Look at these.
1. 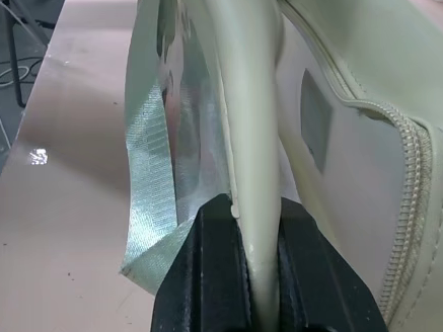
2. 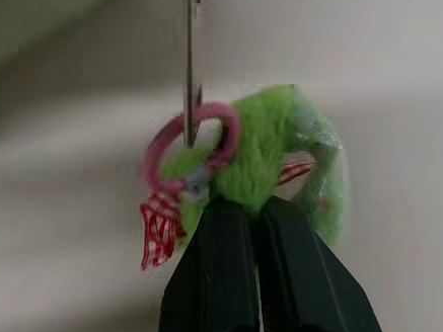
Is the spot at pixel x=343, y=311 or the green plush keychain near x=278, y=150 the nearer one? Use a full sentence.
Checking the spot at pixel x=343, y=311 against the green plush keychain near x=278, y=150, the one with less depth is the spot at pixel x=343, y=311.
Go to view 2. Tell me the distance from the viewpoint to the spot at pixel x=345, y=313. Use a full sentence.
The spot at pixel x=345, y=313 lies at roughly 6.2cm from the camera.
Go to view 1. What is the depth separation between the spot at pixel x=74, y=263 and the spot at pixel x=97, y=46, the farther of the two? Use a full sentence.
The range offset of the spot at pixel x=97, y=46 beyond the spot at pixel x=74, y=263 is 16.4cm.
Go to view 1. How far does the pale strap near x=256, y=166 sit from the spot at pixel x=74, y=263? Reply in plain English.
Straight-line distance, the spot at pixel x=74, y=263 to the pale strap near x=256, y=166: 19.0cm.
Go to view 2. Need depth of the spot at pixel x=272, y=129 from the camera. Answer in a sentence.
The distance from the camera to the spot at pixel x=272, y=129 comes out to 8.7cm.
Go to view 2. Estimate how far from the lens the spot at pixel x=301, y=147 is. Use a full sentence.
The z-distance from the camera to the spot at pixel x=301, y=147 is 9.0cm.
